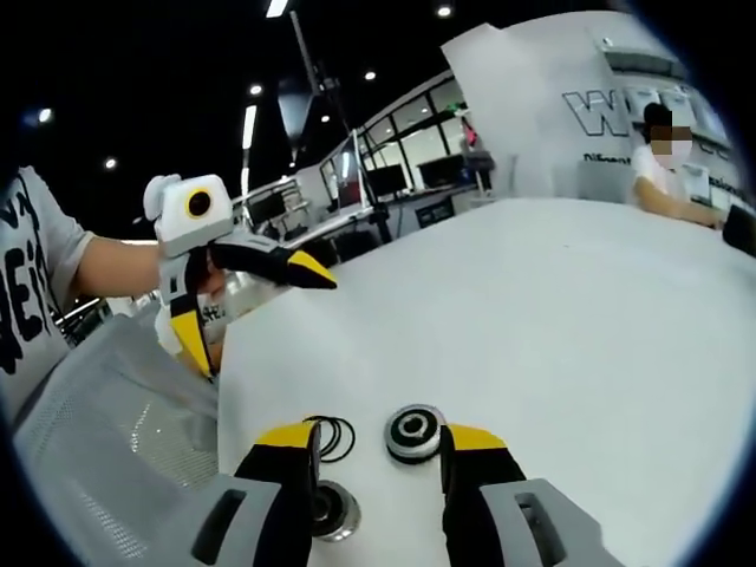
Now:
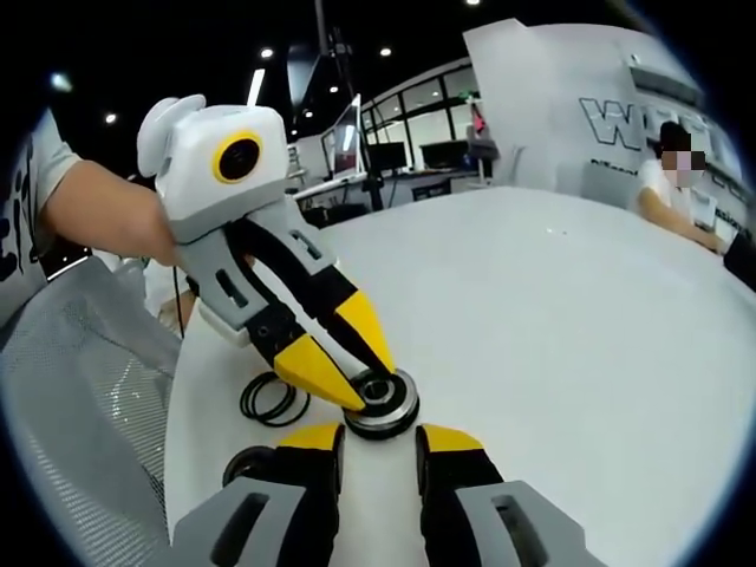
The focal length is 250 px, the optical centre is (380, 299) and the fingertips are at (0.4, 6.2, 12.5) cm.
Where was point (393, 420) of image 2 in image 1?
[427, 448]
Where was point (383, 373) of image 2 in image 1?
[417, 411]
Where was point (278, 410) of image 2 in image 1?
[328, 446]
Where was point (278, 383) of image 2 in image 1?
[324, 422]
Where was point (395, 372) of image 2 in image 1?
[427, 409]
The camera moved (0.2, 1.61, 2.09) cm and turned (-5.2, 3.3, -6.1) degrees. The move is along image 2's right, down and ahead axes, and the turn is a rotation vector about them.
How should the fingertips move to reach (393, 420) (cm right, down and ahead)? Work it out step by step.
Match in image 1: (427, 448)
Lens distortion: too large to triangulate
Depth ≈ 11.2 cm
Right of the camera ≈ 0.6 cm
Down from the camera ≈ 5.9 cm
Offset = (right, down, depth) - fingertips = (0.6, 5.9, 11.2) - (0.4, 6.2, 12.5) = (0.2, -0.3, -1.3) cm
Is that point where the fingertips would close? yes
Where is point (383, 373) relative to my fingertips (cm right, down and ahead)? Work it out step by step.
Match in image 1: (417, 411)
Lens distortion: too large to triangulate
Depth ≈ 13.1 cm
Right of the camera = (x - centre x) × depth / focal length = (383 - 380) × 13.1 / 250 = 0.2 cm
Down from the camera = (y - centre y) × depth / focal length = (373 - 299) × 13.1 / 250 = 3.9 cm
Offset = (right, down, depth) - fingertips = (0.2, 3.9, 13.1) - (0.4, 6.2, 12.5) = (-0.2, -2.3, 0.6) cm
Is that point where the fingertips would close? no
